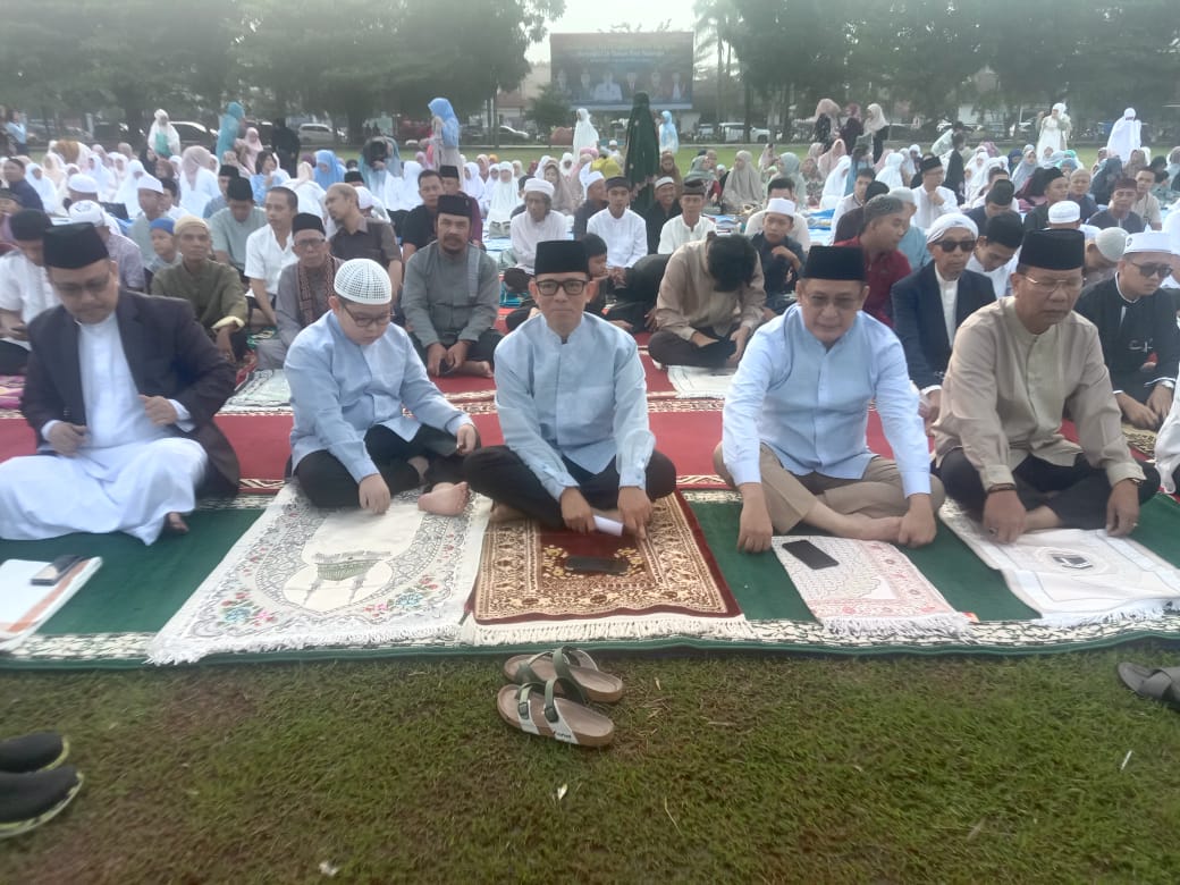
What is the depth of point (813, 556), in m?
2.566
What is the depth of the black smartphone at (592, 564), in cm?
253.3
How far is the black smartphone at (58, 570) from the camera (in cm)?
241.4
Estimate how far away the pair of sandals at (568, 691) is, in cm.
189.1
